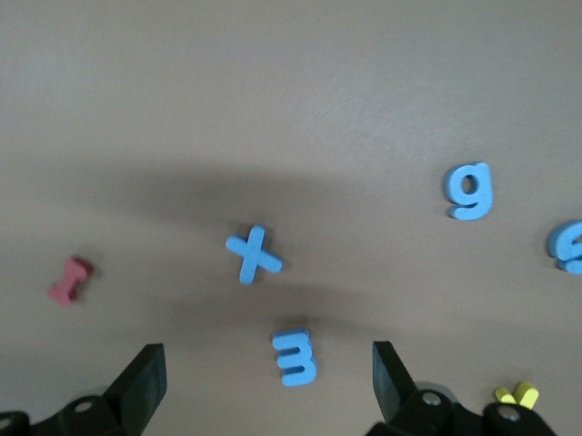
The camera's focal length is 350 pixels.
The spot at pixel 70,219 is at a depth of 23.0 cm.
Between the spot at pixel 469,402 and the spot at pixel 347,58, the one that comes first in depth is the spot at pixel 347,58.
As far as I can tell, the spot at pixel 541,130 is 20.1 cm from the camera.
In this image, the depth of the spot at pixel 479,283 is roughly 22.0 cm.
